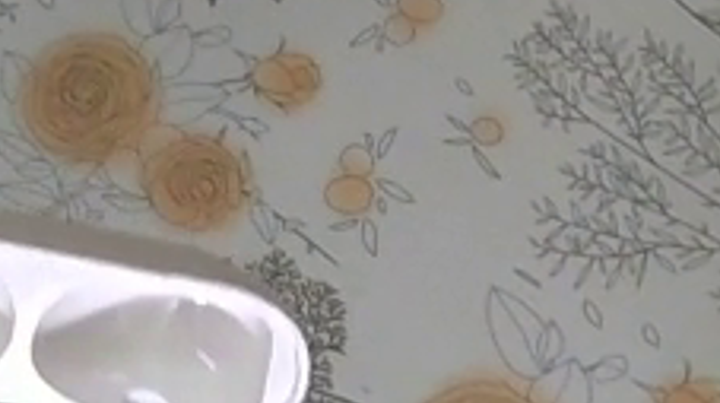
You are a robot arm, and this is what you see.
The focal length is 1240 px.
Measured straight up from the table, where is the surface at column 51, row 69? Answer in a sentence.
It's 0.0 centimetres up.
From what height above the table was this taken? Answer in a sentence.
It's 32.4 centimetres up.
